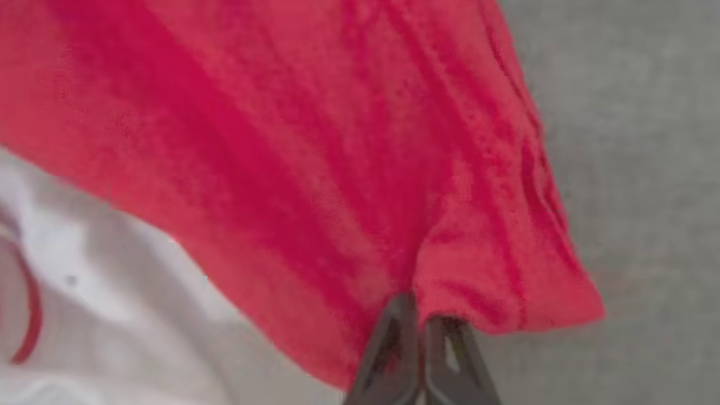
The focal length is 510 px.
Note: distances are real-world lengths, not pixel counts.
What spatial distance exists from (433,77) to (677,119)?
5.4cm

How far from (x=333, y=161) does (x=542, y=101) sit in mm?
47

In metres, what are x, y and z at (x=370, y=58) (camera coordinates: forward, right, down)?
(0.104, 0.002, -0.029)

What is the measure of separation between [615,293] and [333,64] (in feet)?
0.26

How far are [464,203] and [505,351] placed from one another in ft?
0.13

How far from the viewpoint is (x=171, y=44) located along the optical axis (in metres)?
0.10

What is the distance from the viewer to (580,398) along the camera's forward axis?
116 mm

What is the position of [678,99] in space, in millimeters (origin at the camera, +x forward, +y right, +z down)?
(104, 68, -22)

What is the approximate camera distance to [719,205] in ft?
0.34

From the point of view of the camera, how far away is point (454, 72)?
10.1 centimetres

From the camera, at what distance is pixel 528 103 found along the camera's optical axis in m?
0.10

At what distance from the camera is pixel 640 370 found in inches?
4.41

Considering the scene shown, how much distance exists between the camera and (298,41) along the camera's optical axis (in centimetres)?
10.6

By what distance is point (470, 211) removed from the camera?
0.10 meters

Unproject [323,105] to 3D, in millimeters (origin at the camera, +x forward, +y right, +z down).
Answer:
(106, -7, -20)

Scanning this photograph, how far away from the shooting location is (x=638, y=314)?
4.35 inches

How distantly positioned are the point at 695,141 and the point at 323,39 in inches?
3.23

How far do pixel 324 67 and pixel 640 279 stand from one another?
8.3 cm
